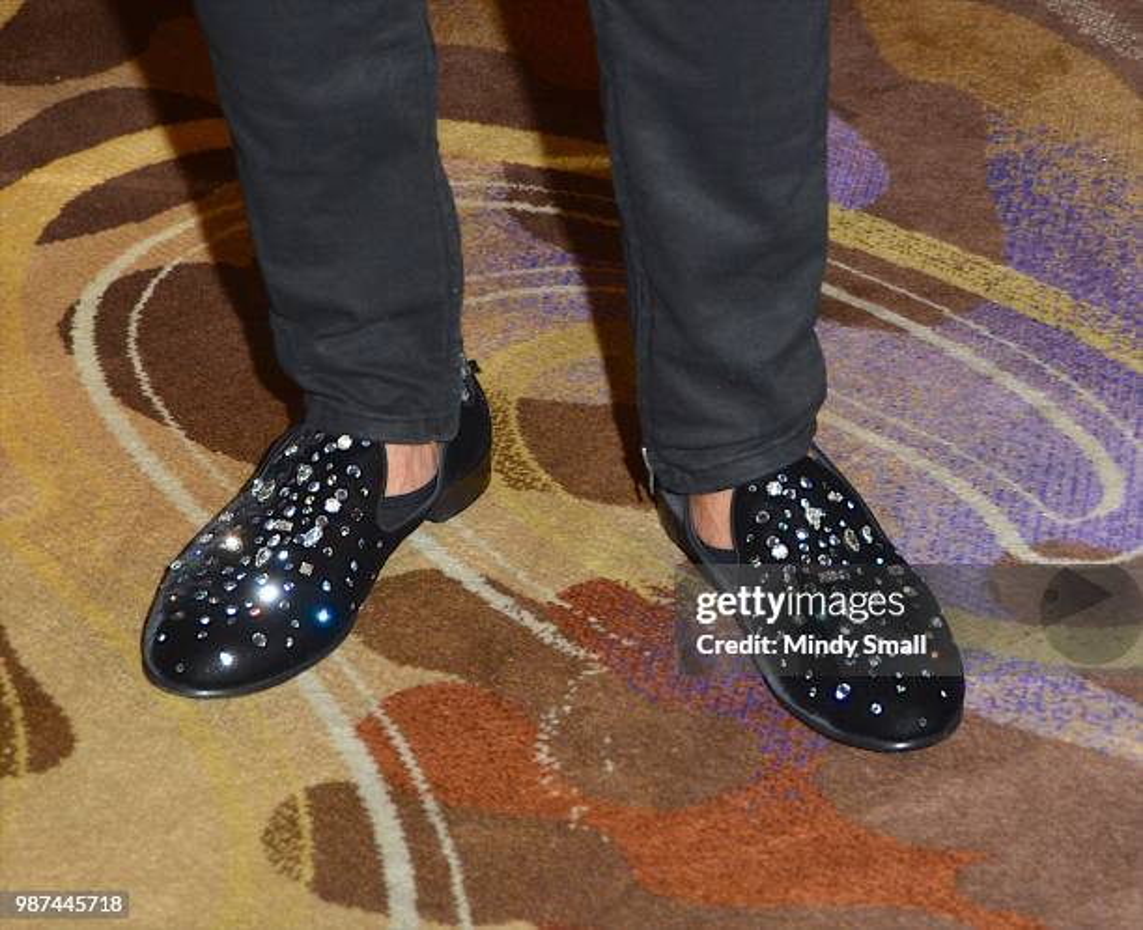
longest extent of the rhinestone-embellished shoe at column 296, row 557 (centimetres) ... 30
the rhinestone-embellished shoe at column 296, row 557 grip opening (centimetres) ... 12
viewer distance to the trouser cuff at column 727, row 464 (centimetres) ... 167
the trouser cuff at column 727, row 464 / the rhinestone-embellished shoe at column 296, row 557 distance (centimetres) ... 30
